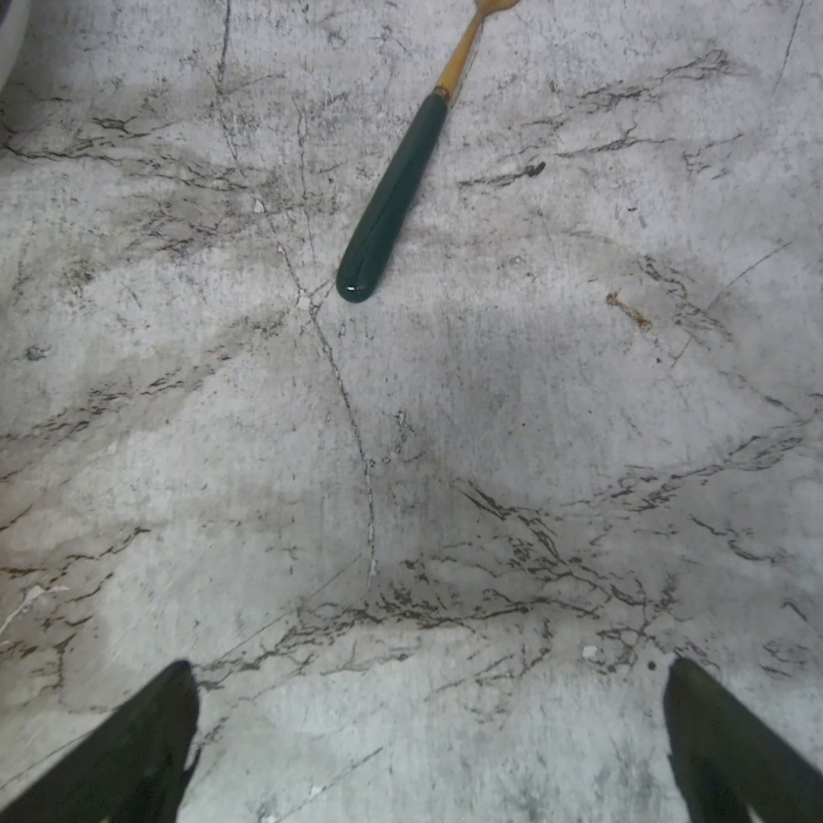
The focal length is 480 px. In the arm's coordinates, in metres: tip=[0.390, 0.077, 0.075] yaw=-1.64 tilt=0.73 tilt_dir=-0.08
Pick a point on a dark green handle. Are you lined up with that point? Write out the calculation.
Dark green handle: at (380, 225)
Where the gripper would land if lowered straight down: (434, 642)
Offset right in the image ≈ -0.020 m
Offset up in the image ≈ 0.133 m
Image right, in the arm's axes = (cos(yaw), sin(yaw)) = (cos(-1.64), sin(-1.64)) = (-0.069, -0.998)
Image up, in the arm's axes = (-sin(yaw), cos(yaw)) = (0.998, -0.069)
Move = offset right × image right + offset up × image up = -0.020 × (-0.069, -0.998) + 0.133 × (0.998, -0.069) = (0.134, 0.011) m
Goal = tip + move = (0.390, 0.077) + (0.134, 0.011) = (0.524, 0.088) m
Distance to move = √(0.134² + 0.011²) = 0.134 m
Lined up (within 0.02 m)? 0.134 ≥ 0.02, so no
